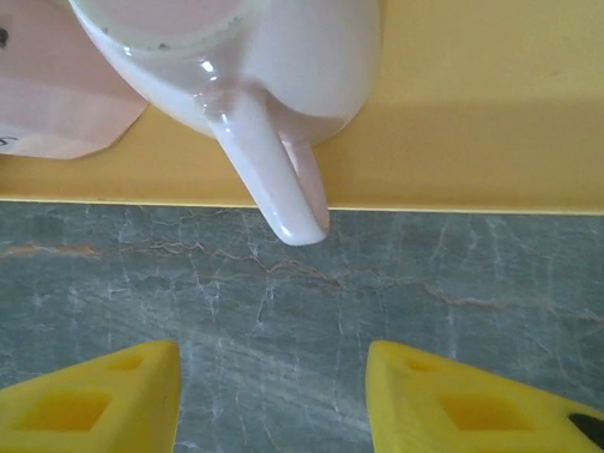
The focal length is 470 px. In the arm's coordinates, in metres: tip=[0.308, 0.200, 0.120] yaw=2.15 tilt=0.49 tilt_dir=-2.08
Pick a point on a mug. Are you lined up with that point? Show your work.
Mug: at (233, 11)
Spot straight below the gripper: (334, 267)
Offset right in the picture ≈ -0.007 m
Offset up in the picture ≈ 0.068 m
Picture right, in the arm's axes = (cos(yaw), sin(yaw)) = (cos(2.15), sin(2.15)) = (-0.547, 0.837)
Picture up, in the arm's axes = (-sin(yaw), cos(yaw)) = (-0.837, -0.547)
Move = offset right × picture right + offset up × picture up = -0.007 × (-0.547, 0.837) + 0.068 × (-0.837, -0.547) = (-0.053, -0.043) m
New position = tip + move = (0.308, 0.200) + (-0.053, -0.043) = (0.255, 0.157) m
Length of the move = √((-0.053)² + (-0.043)²) = 0.068 m
Lined up (within 0.02 m)? 0.068 ≥ 0.02, so no
